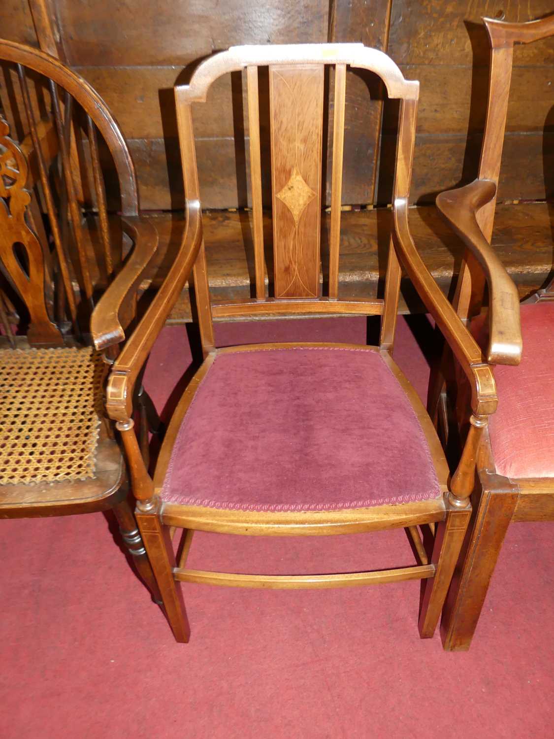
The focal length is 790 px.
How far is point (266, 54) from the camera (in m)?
1.391
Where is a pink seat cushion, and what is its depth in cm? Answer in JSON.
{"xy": [299, 436], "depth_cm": 135.5}
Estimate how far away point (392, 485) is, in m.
1.278
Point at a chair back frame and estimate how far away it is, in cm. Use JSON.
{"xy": [297, 177], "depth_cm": 148.6}
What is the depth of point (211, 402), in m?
1.434
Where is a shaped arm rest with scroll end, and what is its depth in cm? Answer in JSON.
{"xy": [152, 320], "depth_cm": 126.1}
